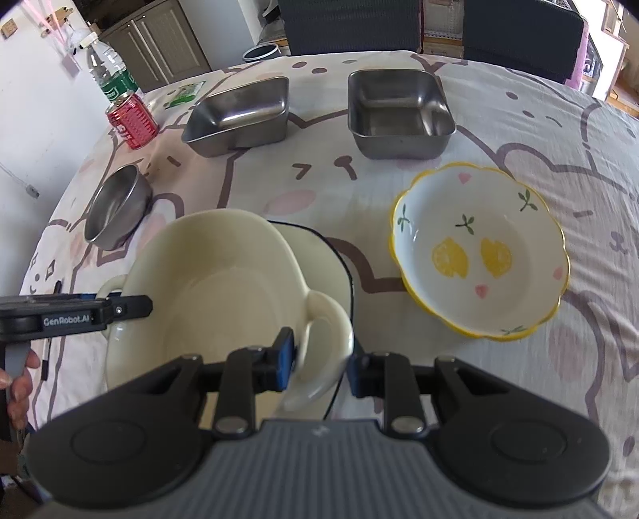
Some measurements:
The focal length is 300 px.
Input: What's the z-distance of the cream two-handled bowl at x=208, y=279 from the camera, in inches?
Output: It's roughly 8.1 inches from the lens.
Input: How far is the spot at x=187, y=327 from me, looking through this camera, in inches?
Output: Roughly 7.9 inches.
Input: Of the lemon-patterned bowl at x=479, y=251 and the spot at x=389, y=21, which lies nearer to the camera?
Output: The lemon-patterned bowl at x=479, y=251 is in front.
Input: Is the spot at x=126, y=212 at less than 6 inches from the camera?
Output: no
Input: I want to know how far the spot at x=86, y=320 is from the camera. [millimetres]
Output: 147 millimetres, roughly.
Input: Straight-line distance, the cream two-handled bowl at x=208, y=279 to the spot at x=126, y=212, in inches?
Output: Looks like 7.6 inches.
